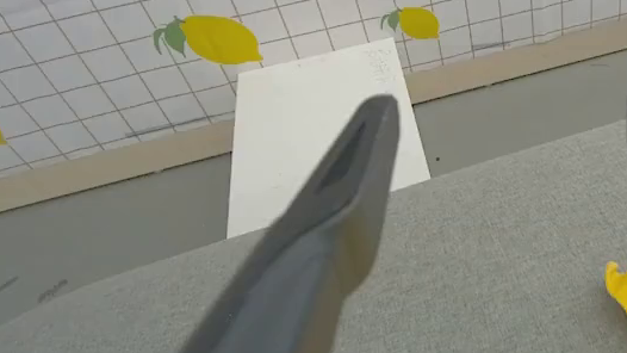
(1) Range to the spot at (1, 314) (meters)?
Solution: Approx. 0.897 meters
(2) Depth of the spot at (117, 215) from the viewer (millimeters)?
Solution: Approx. 952 millimeters
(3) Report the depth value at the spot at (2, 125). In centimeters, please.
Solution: Approx. 87.3 centimeters
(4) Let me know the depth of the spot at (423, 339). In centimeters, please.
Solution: Approx. 29.0 centimeters
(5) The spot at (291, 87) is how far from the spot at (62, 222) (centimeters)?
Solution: Approx. 40.5 centimeters
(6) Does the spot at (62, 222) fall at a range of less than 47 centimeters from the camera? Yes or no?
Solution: No
